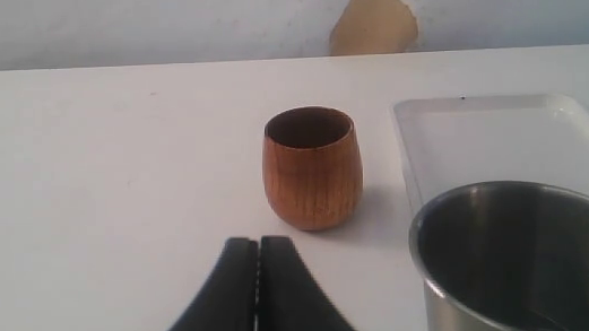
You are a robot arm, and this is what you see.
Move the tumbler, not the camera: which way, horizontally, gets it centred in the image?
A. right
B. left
B
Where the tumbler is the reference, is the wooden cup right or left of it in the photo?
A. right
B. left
B
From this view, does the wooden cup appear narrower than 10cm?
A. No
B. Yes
B
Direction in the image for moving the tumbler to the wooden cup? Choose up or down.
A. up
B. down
A
